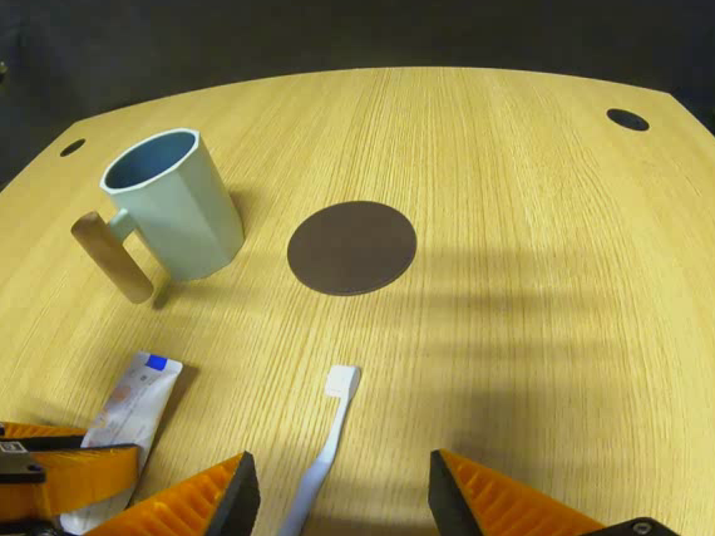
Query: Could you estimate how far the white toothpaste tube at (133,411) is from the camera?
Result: 17.9 centimetres
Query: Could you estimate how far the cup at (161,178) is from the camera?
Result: 18.1 centimetres
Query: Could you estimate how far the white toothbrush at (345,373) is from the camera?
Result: 18.4 centimetres
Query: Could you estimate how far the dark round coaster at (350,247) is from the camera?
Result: 23.5 centimetres
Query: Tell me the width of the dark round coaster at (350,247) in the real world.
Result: 7.7 centimetres
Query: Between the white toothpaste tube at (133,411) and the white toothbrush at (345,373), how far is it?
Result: 11.2 centimetres
